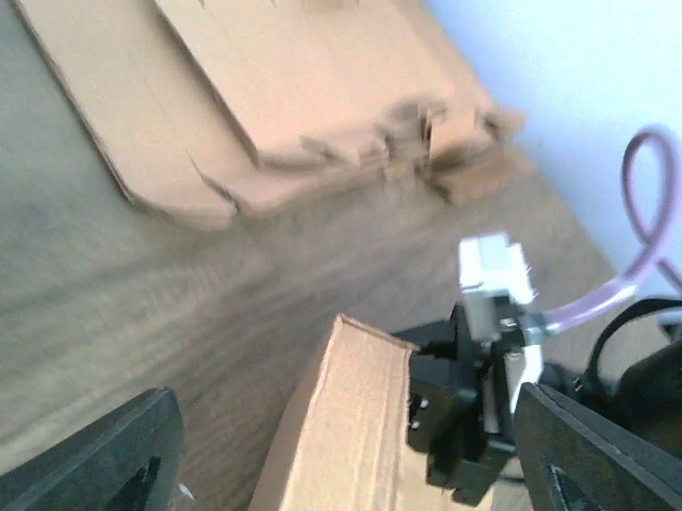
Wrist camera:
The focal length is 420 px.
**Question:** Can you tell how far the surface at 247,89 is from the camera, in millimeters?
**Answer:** 377

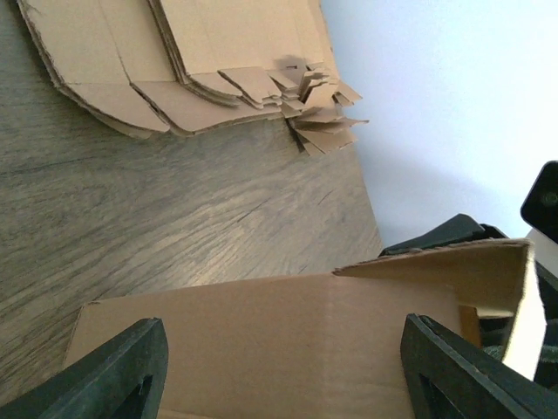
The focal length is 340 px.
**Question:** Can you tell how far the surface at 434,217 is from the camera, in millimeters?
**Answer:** 739

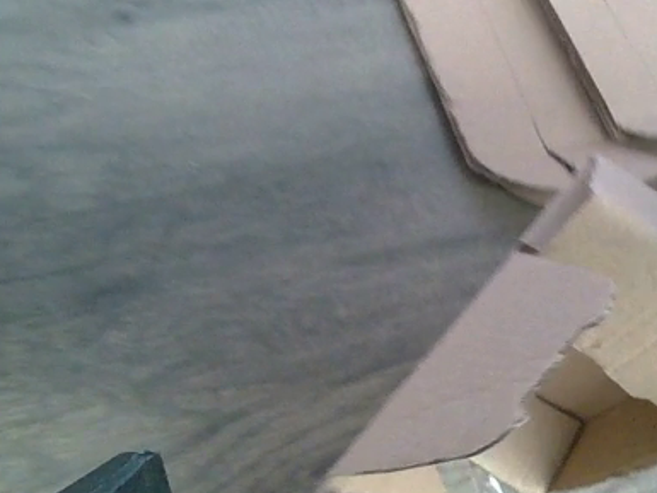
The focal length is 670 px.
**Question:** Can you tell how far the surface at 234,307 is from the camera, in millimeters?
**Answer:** 375

